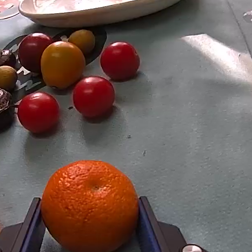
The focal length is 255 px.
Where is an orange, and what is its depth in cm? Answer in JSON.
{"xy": [90, 206], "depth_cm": 9.9}
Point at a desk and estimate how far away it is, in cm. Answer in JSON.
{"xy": [240, 118], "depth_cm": 13.6}
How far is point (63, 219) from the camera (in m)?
0.10
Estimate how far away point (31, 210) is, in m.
0.11
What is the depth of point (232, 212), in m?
0.10
